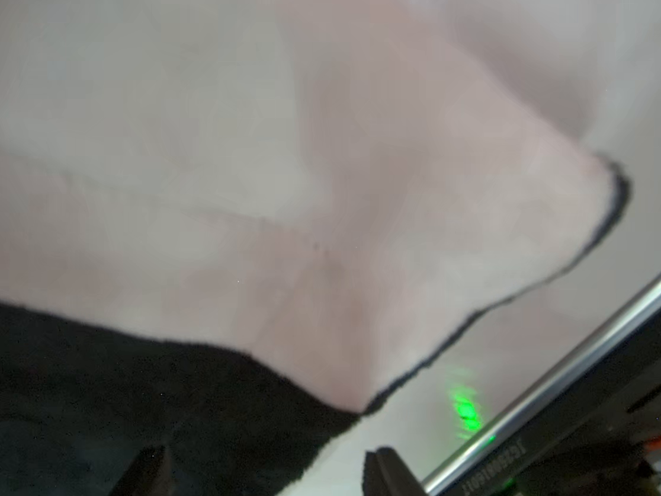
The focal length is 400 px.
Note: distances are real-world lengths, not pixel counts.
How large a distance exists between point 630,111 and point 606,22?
0.85 inches

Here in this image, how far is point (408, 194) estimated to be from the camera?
0.083m

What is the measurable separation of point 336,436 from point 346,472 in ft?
0.091

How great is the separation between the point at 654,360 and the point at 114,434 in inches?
6.43

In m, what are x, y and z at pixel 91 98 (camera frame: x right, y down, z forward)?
(-0.038, -0.022, 0.059)

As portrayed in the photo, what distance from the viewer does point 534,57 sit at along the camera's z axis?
7.7 cm

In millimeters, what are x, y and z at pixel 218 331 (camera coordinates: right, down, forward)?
(-28, 19, 95)

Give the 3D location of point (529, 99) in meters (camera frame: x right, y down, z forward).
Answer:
(0.037, -0.026, 0.081)

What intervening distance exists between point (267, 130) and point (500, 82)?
0.144 ft

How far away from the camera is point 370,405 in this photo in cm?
12.5

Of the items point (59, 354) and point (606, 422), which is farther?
point (606, 422)

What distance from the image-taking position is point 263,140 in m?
0.071

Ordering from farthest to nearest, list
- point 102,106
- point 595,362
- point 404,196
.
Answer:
point 595,362, point 404,196, point 102,106

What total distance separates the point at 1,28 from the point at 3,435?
0.298 feet

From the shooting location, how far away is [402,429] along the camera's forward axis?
5.62 inches

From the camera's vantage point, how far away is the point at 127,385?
0.313ft

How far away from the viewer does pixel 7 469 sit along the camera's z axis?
0.317 ft

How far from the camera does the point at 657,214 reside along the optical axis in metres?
0.114

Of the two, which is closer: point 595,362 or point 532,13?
point 532,13

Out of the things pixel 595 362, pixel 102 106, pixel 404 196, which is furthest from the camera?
pixel 595 362

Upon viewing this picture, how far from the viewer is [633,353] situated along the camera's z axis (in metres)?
0.141

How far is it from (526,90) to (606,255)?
61mm
